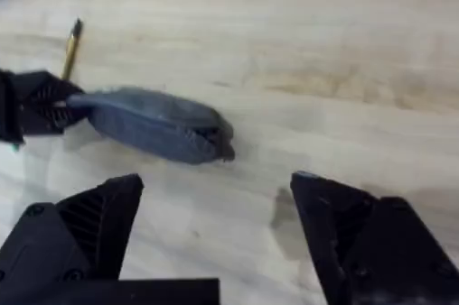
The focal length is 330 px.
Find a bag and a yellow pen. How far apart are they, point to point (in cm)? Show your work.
Bag: pixel (158, 122), depth ≈ 39.0 cm
Yellow pen: pixel (73, 50), depth ≈ 59.0 cm
Offset in the image plane ≈ 23.9 cm
Depth offset = 59.0 − 39.0 = 20.0 cm
Total distance = √(offset in the image plane² + depth offset²) = √(23.9² + 20.0²) = 31.2 cm
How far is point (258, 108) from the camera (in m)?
0.432
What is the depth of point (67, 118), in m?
0.462
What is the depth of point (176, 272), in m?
0.450
